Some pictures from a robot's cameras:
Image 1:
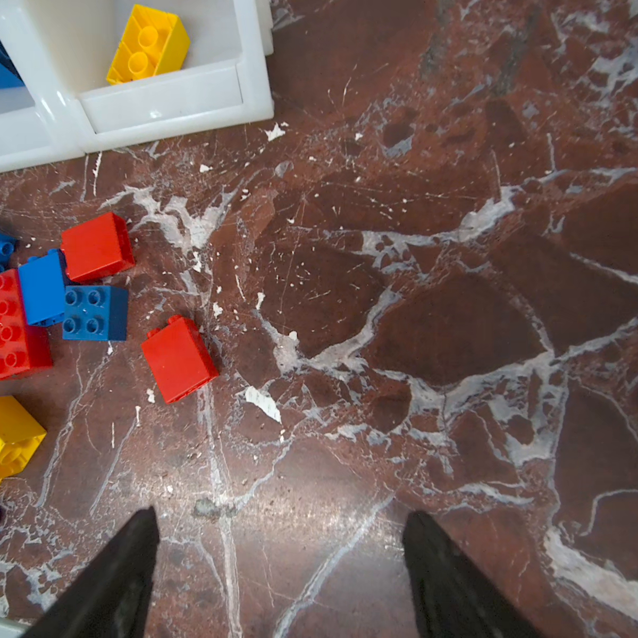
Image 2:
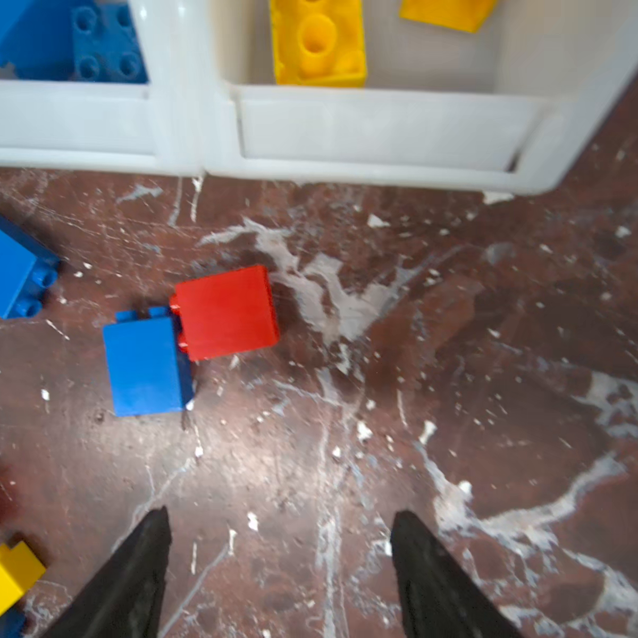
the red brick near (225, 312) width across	0.040 meters.
